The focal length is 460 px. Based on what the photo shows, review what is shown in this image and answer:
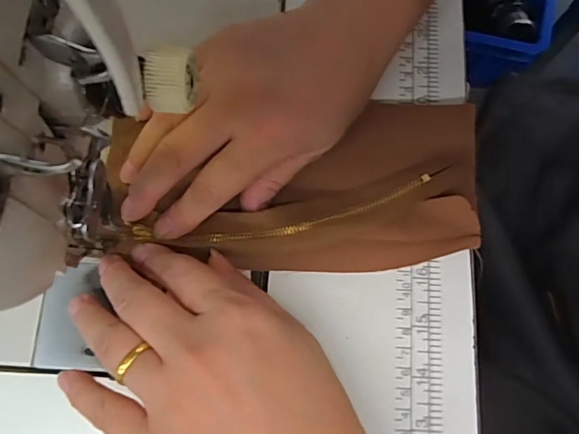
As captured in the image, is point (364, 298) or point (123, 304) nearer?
point (123, 304)

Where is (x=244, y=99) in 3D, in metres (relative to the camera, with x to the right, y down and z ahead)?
(-0.021, -0.055, 0.213)

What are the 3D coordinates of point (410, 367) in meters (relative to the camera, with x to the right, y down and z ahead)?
(0.063, 0.078, 0.238)

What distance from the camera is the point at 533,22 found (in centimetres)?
73.3

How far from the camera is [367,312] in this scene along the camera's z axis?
0.806 ft

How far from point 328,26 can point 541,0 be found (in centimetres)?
69.5

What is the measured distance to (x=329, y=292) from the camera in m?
0.248

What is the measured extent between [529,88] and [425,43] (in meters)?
0.227

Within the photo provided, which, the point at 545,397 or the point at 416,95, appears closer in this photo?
the point at 416,95

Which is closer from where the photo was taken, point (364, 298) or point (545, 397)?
point (364, 298)

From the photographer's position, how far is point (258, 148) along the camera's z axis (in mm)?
215

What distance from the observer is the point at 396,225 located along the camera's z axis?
9.70 inches

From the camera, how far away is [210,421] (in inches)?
7.01

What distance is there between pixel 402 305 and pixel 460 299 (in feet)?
0.101

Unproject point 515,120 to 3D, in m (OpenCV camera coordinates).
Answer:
(0.208, -0.089, 0.421)

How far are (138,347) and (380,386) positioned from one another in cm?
12.3

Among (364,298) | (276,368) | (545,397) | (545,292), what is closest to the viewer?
(276,368)

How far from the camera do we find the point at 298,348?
197 millimetres

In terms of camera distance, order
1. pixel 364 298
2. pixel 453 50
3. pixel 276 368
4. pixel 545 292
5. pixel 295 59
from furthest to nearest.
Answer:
pixel 545 292 → pixel 453 50 → pixel 364 298 → pixel 295 59 → pixel 276 368

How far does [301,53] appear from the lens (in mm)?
224

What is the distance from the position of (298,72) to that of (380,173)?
7.8 centimetres

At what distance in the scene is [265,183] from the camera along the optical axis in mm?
241

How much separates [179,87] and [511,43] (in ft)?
2.479
